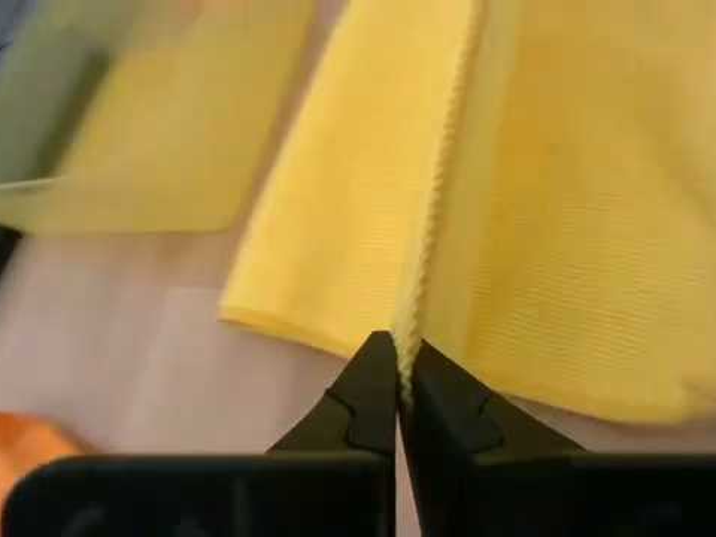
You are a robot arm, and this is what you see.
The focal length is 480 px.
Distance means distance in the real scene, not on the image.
Q: distance between pixel <133, 337> and pixel <170, 363>? Roughly is fine.
Answer: The distance is about 0.04 m.
What is the distance between the camera and pixel <258, 269>? Roughly is fine.
Answer: The depth is 0.21 m.
Which object lies further away from the lens, pixel <63, 81> or pixel <133, 337>?
Answer: Pixel <63, 81> is further.
From the viewpoint of this shot, is pixel <142, 112> under 0.2 m away?
Answer: No.
For pixel <170, 363> and pixel <146, 121>, whose distance to the camera is larger?
Answer: That would be pixel <146, 121>.
need distance pixel <142, 112> to pixel <258, 269>
Roughly is fine.
Answer: 0.22 m
Next, the distance between pixel <146, 121> and pixel <63, 81>. Roughly is fine.
Answer: Around 0.13 m.
